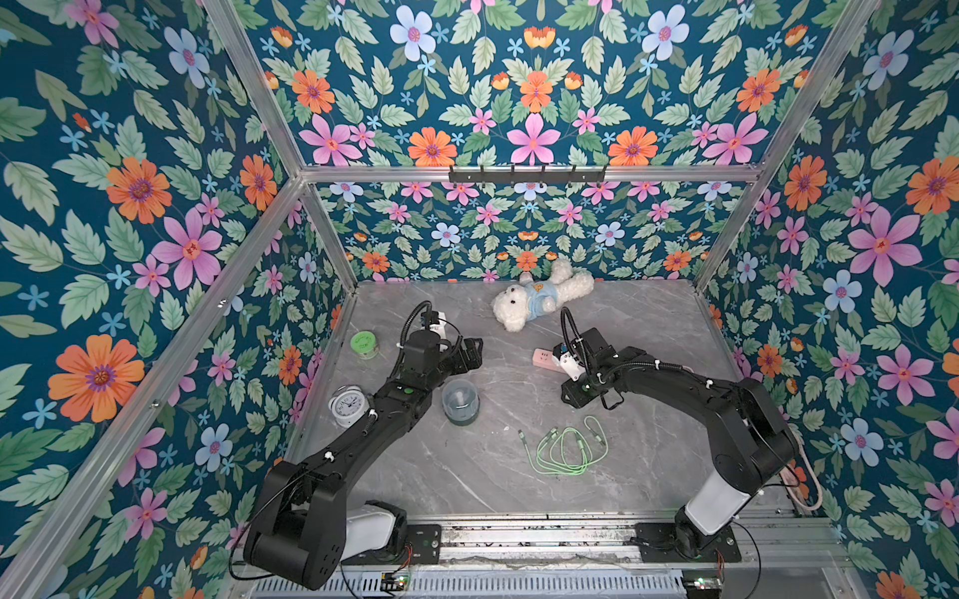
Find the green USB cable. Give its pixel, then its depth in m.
(566, 451), 0.877 m
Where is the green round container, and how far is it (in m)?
(363, 343), 1.020 m
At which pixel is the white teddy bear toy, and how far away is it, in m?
(514, 305), 1.062 m
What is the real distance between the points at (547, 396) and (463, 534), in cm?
37.8
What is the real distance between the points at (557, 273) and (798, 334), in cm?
63.7
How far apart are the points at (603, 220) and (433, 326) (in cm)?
62.6
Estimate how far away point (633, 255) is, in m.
1.188
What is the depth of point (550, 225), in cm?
109.5
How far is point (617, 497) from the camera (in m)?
0.814
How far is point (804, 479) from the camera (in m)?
0.850
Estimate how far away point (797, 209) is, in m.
0.864
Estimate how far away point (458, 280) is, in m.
1.256
